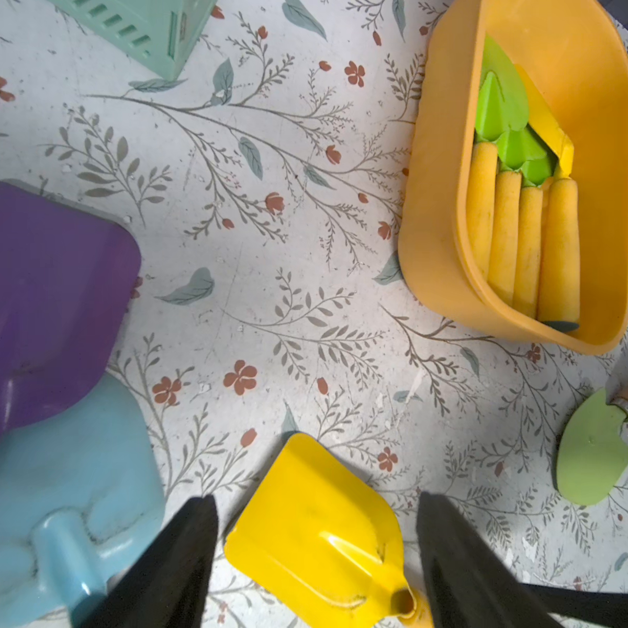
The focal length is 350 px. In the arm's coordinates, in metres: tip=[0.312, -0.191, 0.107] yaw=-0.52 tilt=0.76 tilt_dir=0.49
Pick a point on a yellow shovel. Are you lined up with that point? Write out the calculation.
Yellow shovel: pixel (314, 539)
Going straight down, the gripper lands at: (228, 448)
Gap right in the image ~ 0.038 m
Gap up in the image ~ -0.039 m
Image right, in the arm's axes = (cos(yaw), sin(yaw)) = (cos(-0.52), sin(-0.52)) = (0.868, -0.497)
Image up, in the arm's axes = (-sin(yaw), cos(yaw)) = (0.497, 0.868)
Move = gap right * image right + gap up * image up = 0.038 * (0.868, -0.497) + (-0.039) * (0.497, 0.868) = (0.014, -0.053) m
Target = tip + move = (0.312, -0.191) + (0.014, -0.053) = (0.326, -0.244) m
Length of the move = sqrt(0.014**2 + (-0.053)**2) = 0.055 m
Lined up (within 0.02 m)? 0.055 >= 0.02, so no
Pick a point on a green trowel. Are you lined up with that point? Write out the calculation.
Green trowel: pixel (593, 454)
Going straight down, the gripper lands at: (228, 448)
Gap right in the image ~ 0.304 m
Gap up in the image ~ -0.028 m
Image right, in the arm's axes = (cos(yaw), sin(yaw)) = (cos(-0.52), sin(-0.52)) = (0.868, -0.497)
Image up, in the arm's axes = (-sin(yaw), cos(yaw)) = (0.497, 0.868)
Move = gap right * image right + gap up * image up = 0.304 * (0.868, -0.497) + (-0.028) * (0.497, 0.868) = (0.250, -0.175) m
Target = tip + move = (0.312, -0.191) + (0.250, -0.175) = (0.562, -0.366) m
Length of the move = sqrt(0.250**2 + (-0.175)**2) = 0.305 m
Lined up (within 0.02 m)? 0.305 >= 0.02, so no
